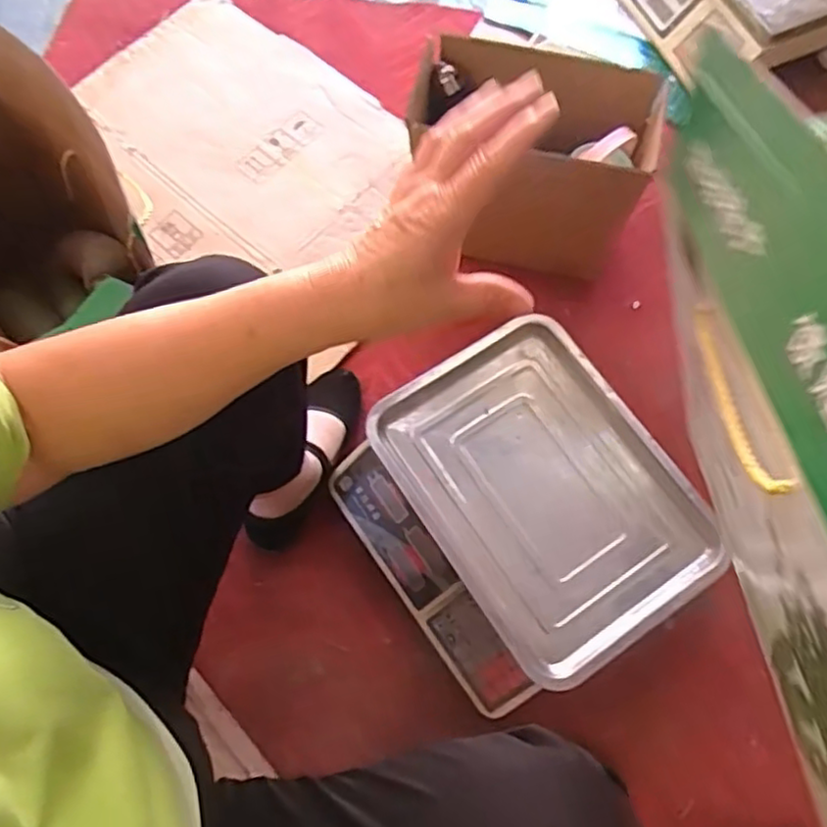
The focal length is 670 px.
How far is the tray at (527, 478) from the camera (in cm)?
71.6
